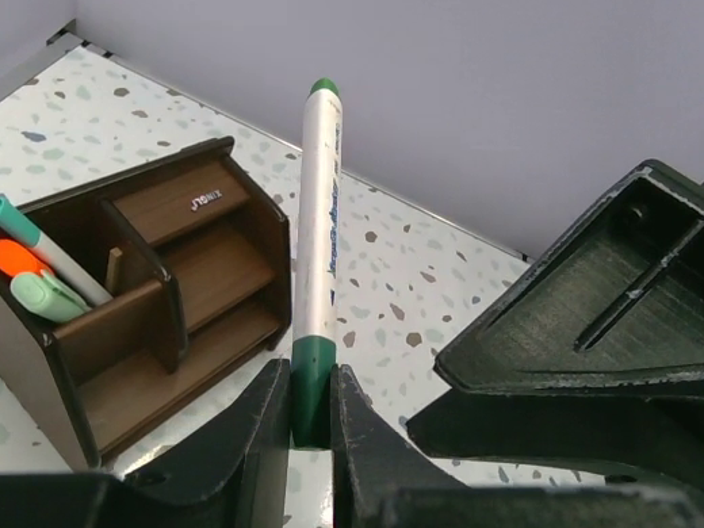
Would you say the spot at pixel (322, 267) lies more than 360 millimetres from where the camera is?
No
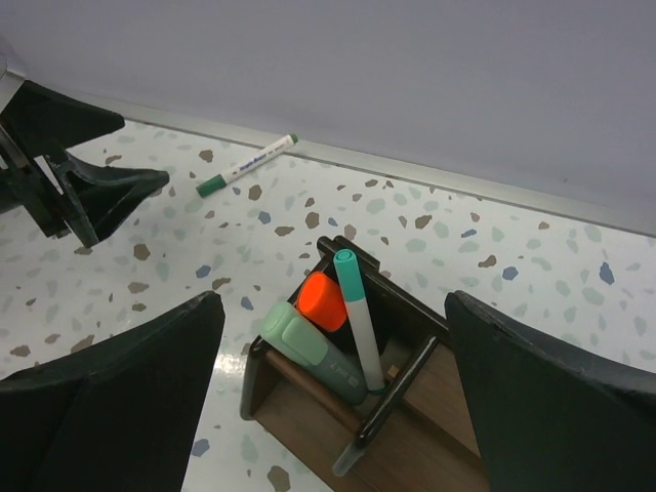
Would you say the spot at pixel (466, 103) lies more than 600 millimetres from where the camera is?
No
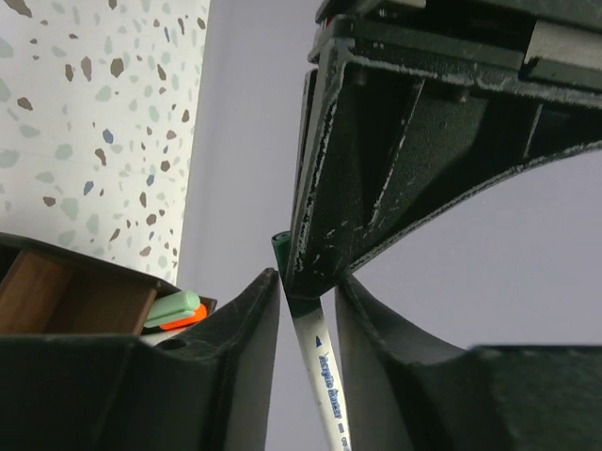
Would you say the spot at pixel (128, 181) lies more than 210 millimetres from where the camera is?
Yes
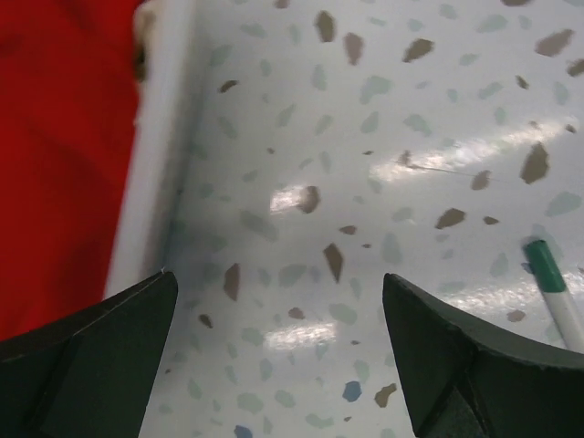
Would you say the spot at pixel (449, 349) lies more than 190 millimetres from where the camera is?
No
